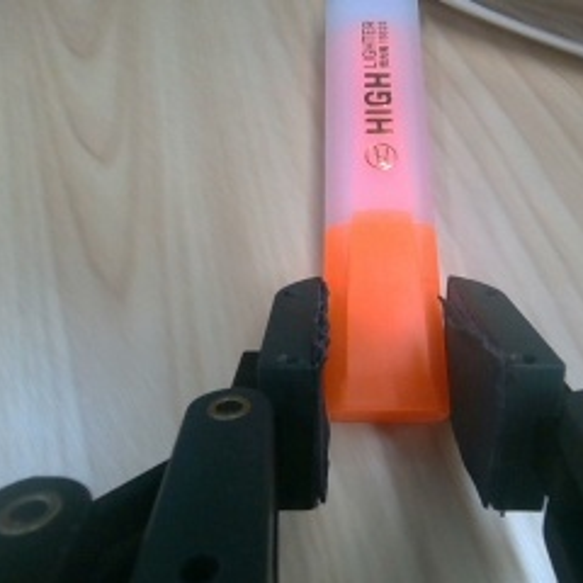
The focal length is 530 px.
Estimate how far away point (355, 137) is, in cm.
10.9
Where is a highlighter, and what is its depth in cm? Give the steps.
Position in the image: (377, 183)
Edge pixels: (327, 212), (432, 210)
Apparent span = sqrt((432 - 327)**2 + (212 - 210)**2) = 105 px
Physical span ~ 2.0 cm
Distance = focal length * physical span / apparent span = 530 * 2.0 / 105 = 10.1 cm
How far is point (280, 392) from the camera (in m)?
0.07
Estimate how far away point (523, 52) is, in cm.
15.2
